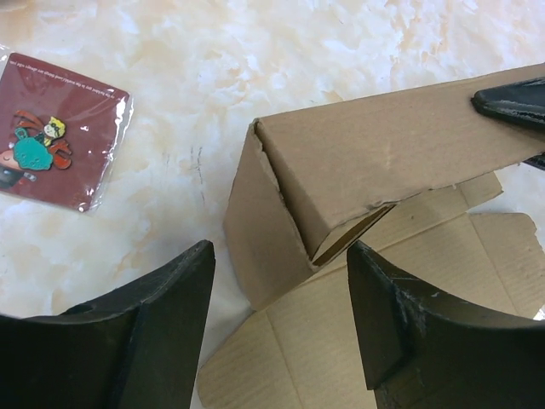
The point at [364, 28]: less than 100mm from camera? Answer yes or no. No
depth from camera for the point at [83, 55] 195mm
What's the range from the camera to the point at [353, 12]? 278mm
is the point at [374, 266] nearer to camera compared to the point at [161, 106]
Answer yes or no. Yes
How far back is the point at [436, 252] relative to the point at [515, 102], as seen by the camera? 96mm
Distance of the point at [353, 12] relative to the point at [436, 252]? 207mm
